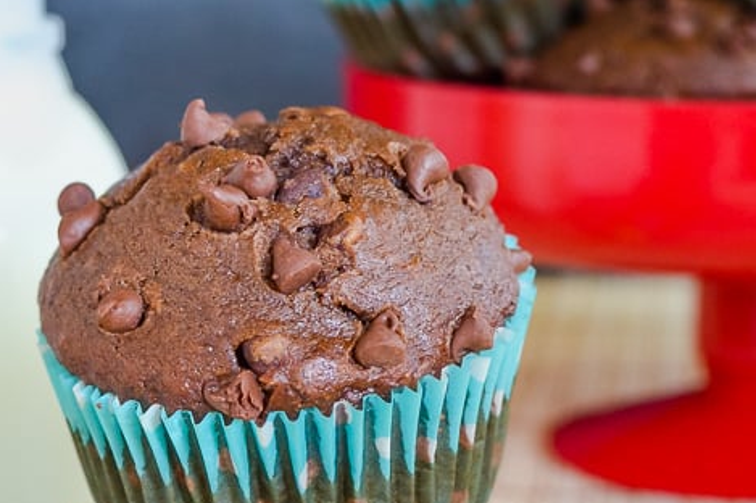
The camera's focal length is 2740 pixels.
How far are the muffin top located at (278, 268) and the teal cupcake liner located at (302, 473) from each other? roughly 3.0 centimeters
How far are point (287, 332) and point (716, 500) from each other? roughly 22.6 centimeters
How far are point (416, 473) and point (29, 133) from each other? roughly 13.2 centimeters
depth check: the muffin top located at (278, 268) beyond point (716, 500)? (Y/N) N
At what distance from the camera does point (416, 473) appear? roughly 40.6 centimeters
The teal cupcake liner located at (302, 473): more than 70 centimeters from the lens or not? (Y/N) N
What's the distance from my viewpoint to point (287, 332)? roughly 39.3 centimeters
